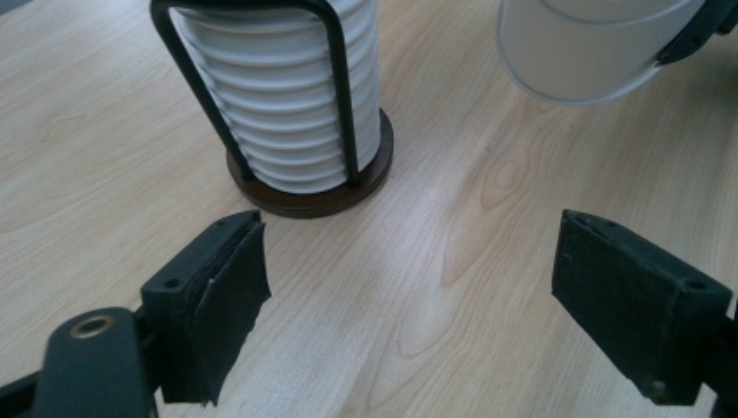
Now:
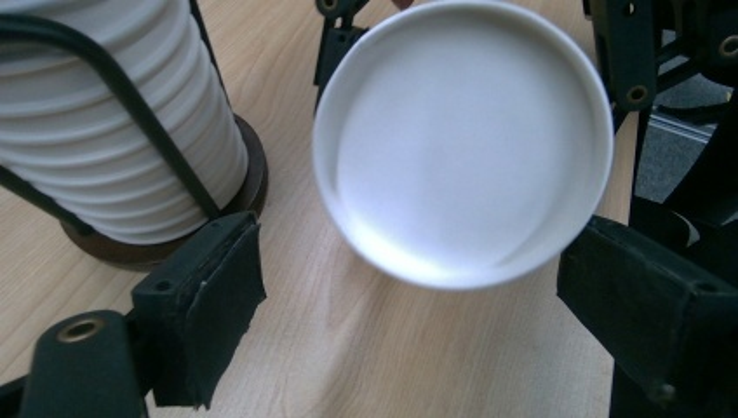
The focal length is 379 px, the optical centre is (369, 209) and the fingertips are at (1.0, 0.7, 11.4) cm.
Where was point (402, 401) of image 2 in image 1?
[506, 358]
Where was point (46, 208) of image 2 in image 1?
[230, 150]
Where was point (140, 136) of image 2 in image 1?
[329, 93]
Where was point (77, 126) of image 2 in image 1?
[291, 78]
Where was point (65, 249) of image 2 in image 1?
[226, 191]
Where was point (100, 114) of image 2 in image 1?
[310, 70]
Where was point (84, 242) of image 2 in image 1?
[246, 186]
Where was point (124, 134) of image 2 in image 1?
[319, 90]
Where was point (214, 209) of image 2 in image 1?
[355, 171]
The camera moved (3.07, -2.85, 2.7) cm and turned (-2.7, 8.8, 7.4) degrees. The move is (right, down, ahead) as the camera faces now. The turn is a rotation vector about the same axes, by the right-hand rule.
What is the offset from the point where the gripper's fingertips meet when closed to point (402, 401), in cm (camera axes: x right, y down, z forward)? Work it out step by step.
Same point in image 1: (506, 358)
Lens distortion: small
Corrected for the turn = (506, 358) rotated by (2.7, -8.8, -7.4) degrees = (457, 318)
Parallax in y = 318 − 401 = -83 px
Pixels from centre = 318 − 209 = 109 px
Depth = (focal length × move down − pixels from centre × move ahead) ÷ parallax = (379 × (-2.85) − 109 × 2.7) ÷ (-83) = (-1080.15 − 294.3) ÷ (-83) = -1374.45 ÷ (-83) = 16.6 cm
Right of the camera = (x − centre x) × depth ÷ focal length = (402 − 369) × 16.6 ÷ 379 = 1.4 cm
Down from the camera = (y − centre y) × depth ÷ focal length = (401 − 209) × 16.6 ÷ 379 = 8.4 cm
Offset = (right, down, depth) − fingertips = (1.4, 8.4, 16.6) − (1.0, 0.7, 11.4) = (0.4, 7.7, 5.2) cm
Between the fingers? no
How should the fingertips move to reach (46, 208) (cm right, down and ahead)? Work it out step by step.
Same point in image 1: (230, 150)
Lens distortion: small
Corrected for the turn = (230, 150) rotated by (2.7, -8.8, -7.4) degrees = (150, 150)
Parallax in x = 150 − 46 = 104 px
Pixels from centre = 150 − 369 = -219 px
Depth = (focal length × move right − pixels from centre × move ahead) ÷ parallax = (379 × 3.07 − (-219) × 2.7) ÷ 104 = (1163.53 − (-591.3)) ÷ 104 = 1754.83 ÷ 104 = 16.9 cm
Right of the camera ≈ -14.6 cm
Down from the camera ≈ -0.1 cm
Offset = (right, down, depth) − fingertips = (-14.6, -0.1, 16.9) − (1.0, 0.7, 11.4) = (-15.6, -0.8, 5.5) cm
Between the fingers? no
